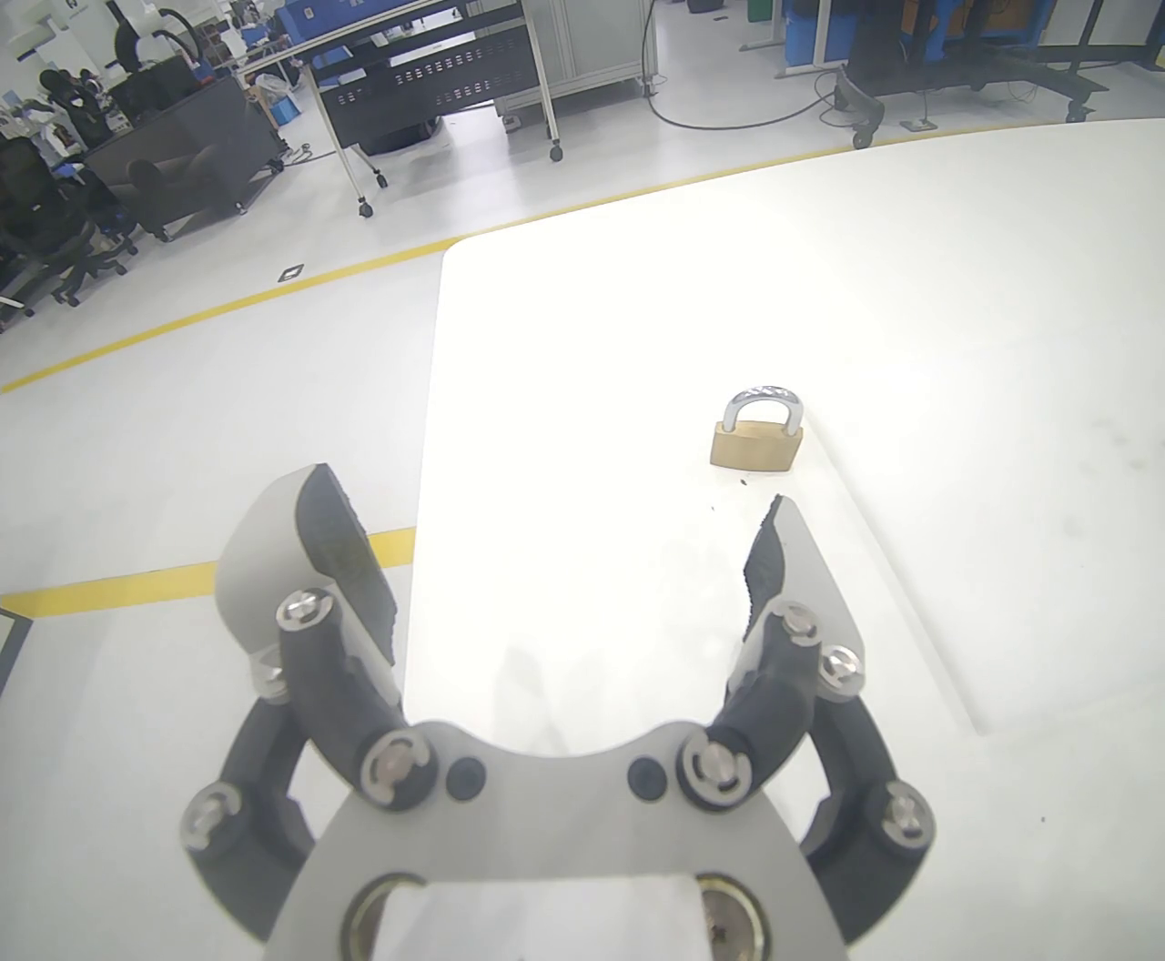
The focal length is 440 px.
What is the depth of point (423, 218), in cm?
210.7
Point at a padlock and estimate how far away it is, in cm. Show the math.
Pixel: (757, 432)
Edge pixels: (718, 421), (803, 435)
Size in pixels = √((803 - 718)² + (435 - 421)²) = 86 px
Physical size ≈ 4.6 cm
Depth = focal length · physical size / size in pixels = 440 · 4.6 / 86 = 23.5 cm
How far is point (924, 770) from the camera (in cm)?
16.8
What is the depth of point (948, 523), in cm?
21.7
